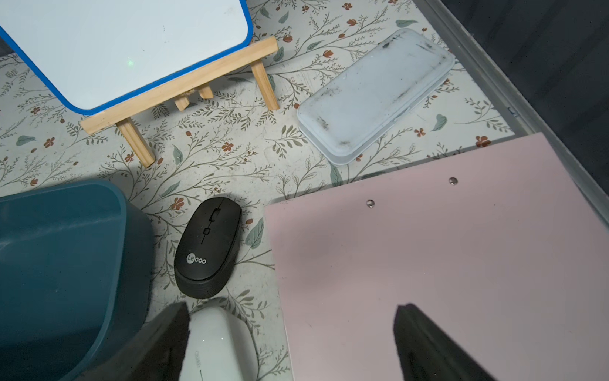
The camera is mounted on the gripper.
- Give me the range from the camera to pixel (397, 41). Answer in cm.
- around 32.8 centimeters
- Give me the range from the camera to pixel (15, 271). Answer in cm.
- around 28.3 centimeters
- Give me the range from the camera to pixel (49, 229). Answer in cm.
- around 29.5 centimeters
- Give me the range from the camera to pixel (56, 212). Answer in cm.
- around 27.5 centimeters
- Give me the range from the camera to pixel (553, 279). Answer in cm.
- around 23.5 centimeters
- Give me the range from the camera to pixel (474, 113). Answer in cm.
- around 31.6 centimeters
